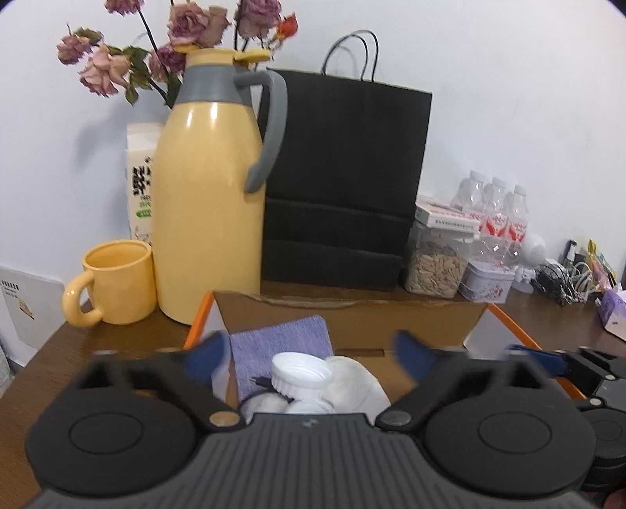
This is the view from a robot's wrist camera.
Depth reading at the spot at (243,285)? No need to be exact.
The camera is 34 cm from the spot at (243,285).
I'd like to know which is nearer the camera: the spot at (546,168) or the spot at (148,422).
That would be the spot at (148,422).
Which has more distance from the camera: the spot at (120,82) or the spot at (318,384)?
It's the spot at (120,82).
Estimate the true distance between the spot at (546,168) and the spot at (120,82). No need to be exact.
About 84 cm.
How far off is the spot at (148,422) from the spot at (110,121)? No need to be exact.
My estimate is 65 cm.
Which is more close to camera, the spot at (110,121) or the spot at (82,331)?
The spot at (82,331).
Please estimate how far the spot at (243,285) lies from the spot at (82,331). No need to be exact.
My estimate is 22 cm.
